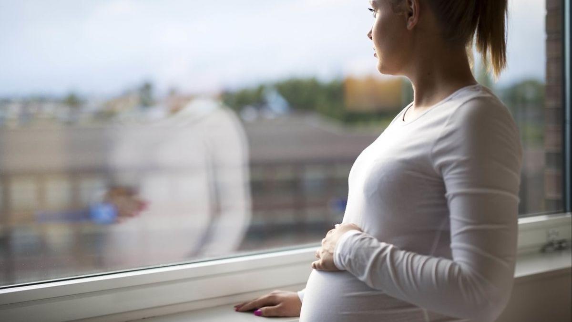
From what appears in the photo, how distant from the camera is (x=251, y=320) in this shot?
1222 millimetres

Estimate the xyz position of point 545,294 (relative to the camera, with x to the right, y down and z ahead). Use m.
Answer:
(0.78, 0.40, 1.61)

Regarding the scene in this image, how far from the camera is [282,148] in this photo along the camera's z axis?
12.9ft

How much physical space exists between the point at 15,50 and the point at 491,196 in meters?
1.16

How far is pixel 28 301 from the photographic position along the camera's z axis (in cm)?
112

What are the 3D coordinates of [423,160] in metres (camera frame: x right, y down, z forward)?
(0.23, 0.00, 0.88)

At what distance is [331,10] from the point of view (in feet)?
8.43

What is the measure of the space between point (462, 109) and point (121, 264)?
3.11 ft

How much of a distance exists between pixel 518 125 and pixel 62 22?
166cm

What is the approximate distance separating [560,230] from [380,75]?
1901 millimetres

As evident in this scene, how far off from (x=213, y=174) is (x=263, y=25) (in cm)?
73

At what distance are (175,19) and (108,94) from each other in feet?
1.31

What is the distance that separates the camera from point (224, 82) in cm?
268

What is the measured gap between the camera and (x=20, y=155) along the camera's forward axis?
1.33m

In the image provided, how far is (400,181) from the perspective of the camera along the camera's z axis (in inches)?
35.5

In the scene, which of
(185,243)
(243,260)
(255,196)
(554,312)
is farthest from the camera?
(255,196)

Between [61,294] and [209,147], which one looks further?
[209,147]

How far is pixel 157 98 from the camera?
213 centimetres

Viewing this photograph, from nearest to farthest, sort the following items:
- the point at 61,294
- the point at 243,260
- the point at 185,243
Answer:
the point at 61,294
the point at 243,260
the point at 185,243

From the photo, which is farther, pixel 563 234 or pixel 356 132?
pixel 356 132

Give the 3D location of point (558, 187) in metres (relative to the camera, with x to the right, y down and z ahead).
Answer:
(1.01, 0.10, 1.97)

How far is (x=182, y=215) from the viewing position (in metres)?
2.40

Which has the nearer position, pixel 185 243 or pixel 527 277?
pixel 527 277
